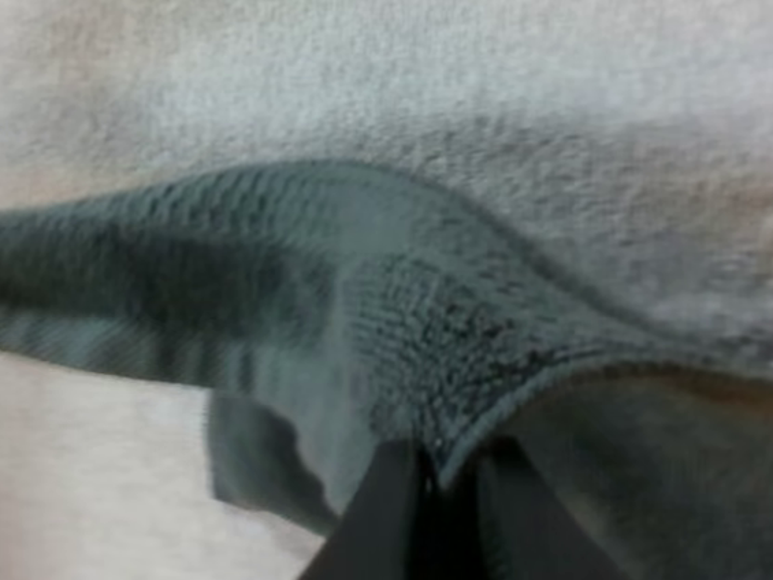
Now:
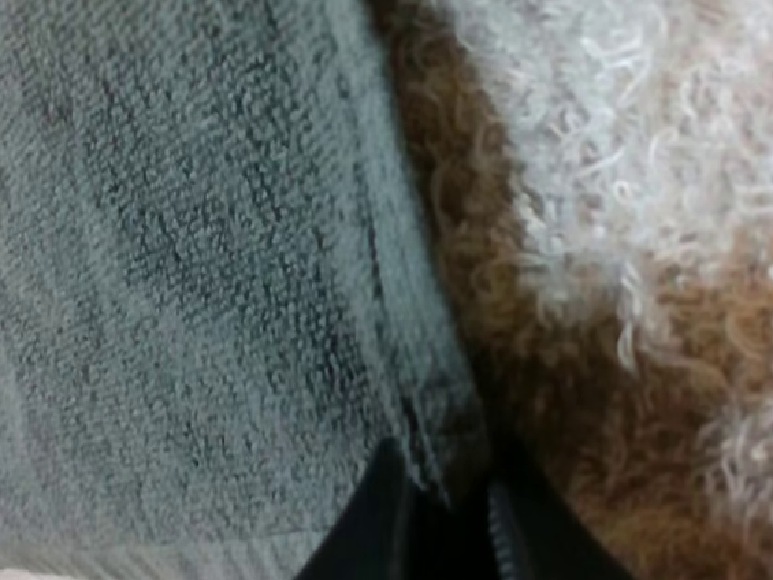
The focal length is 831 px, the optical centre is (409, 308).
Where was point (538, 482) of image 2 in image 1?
on the gripper
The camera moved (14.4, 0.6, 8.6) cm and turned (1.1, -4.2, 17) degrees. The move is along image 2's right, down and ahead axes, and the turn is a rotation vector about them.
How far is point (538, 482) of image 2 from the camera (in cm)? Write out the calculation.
Same point in image 1: it moves with the camera, so can't triangulate
Estimated depth ≈ 8.6 cm
